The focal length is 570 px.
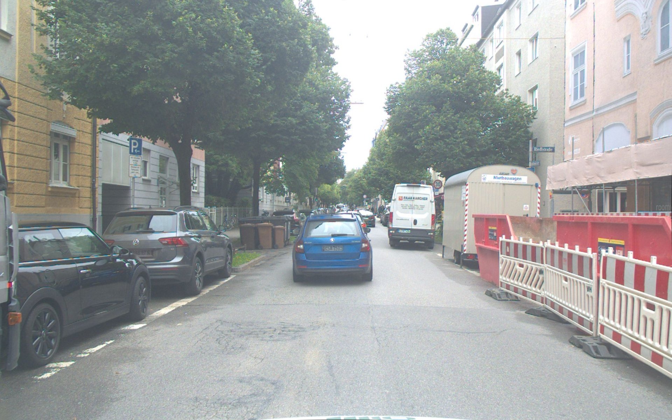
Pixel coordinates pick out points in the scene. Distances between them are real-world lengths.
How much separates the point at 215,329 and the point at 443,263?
11.2m

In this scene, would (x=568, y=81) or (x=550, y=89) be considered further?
(x=550, y=89)

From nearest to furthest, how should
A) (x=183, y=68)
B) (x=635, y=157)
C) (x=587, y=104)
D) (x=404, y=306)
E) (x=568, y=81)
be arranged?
(x=404, y=306) < (x=183, y=68) < (x=635, y=157) < (x=587, y=104) < (x=568, y=81)

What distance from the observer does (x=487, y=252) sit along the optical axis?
1347 cm

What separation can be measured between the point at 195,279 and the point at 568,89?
18310 millimetres

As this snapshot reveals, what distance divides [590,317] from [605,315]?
22.7 inches

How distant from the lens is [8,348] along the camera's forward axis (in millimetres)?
4022

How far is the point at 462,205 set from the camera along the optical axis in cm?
1688

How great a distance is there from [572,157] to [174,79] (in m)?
16.0

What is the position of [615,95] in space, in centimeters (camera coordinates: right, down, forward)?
(913, -354, 1881)

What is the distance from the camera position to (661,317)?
17.8 ft

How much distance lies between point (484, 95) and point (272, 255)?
15.6 meters

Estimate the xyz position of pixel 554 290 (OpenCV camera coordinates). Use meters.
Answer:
(3.25, 1.22, 8.63)

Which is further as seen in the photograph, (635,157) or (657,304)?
(635,157)

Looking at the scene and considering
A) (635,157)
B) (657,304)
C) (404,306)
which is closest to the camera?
(657,304)

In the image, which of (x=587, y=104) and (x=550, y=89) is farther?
(x=550, y=89)

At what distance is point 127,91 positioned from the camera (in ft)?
44.7

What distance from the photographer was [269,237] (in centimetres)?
2404

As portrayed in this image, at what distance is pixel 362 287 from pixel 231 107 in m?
9.75

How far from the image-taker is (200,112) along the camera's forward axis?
1791 cm

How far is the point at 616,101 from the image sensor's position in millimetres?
18791

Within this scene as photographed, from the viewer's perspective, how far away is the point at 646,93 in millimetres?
16827

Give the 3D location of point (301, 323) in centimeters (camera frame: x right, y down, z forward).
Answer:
(-55, 153, 775)
